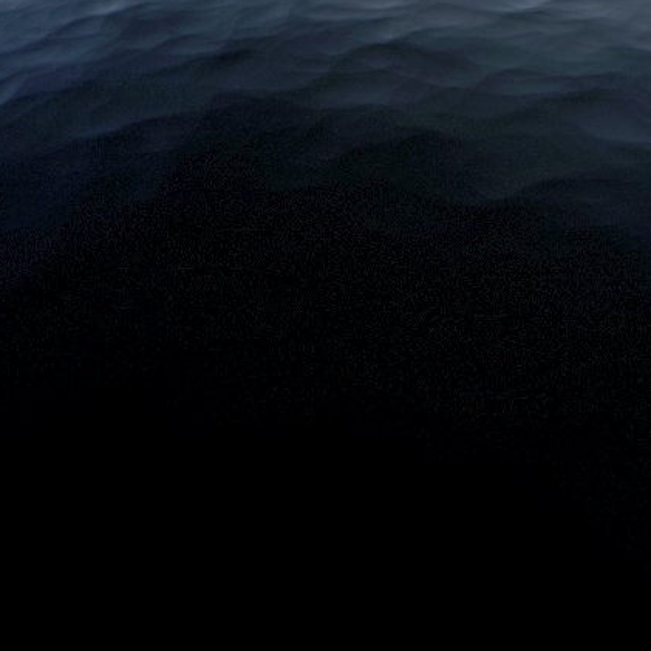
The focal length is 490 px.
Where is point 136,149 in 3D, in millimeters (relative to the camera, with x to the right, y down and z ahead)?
(-9838, -8975, 24631)

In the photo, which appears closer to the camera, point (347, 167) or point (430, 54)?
point (347, 167)

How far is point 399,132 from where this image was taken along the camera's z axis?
25942 mm

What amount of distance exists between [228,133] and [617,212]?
18267 millimetres

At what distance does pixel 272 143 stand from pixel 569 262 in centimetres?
1462

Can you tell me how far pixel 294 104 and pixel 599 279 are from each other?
1743 centimetres

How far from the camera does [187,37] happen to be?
32278mm

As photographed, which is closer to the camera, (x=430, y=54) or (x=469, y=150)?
(x=469, y=150)

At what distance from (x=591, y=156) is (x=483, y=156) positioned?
15.9 feet

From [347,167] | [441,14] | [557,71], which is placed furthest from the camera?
[441,14]

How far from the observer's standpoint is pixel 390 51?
31.2 meters

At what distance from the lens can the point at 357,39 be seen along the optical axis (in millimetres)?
32173

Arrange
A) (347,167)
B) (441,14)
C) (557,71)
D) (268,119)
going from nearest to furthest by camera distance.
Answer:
(347,167)
(268,119)
(557,71)
(441,14)

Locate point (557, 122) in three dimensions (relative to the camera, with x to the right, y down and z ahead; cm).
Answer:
(1129, -1002, 2674)

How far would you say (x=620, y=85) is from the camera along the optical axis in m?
29.0

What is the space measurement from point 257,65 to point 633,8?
2442 centimetres

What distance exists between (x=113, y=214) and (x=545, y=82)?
79.0ft

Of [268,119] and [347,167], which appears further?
[268,119]

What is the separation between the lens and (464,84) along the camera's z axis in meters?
29.0

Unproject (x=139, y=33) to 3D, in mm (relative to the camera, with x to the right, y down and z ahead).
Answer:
(-12756, -19646, 32678)

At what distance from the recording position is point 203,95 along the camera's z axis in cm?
2792

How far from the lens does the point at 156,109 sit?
88.5 ft

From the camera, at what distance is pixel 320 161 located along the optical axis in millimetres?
24326
